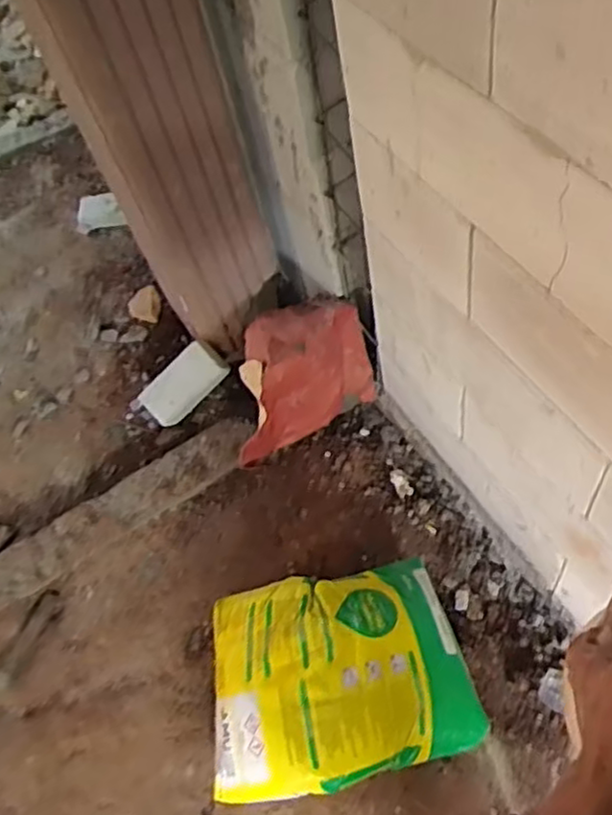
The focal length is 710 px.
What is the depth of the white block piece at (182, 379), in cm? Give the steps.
Edges: (150, 417), (217, 353)
Actual size ≈ 22.5 cm
Size in the image = √((217 − 150)² + (417 − 353)²) = 93 px
Distance = focal length × actual size / size in the image = 710 × 22.5 / 93 = 171.8 cm
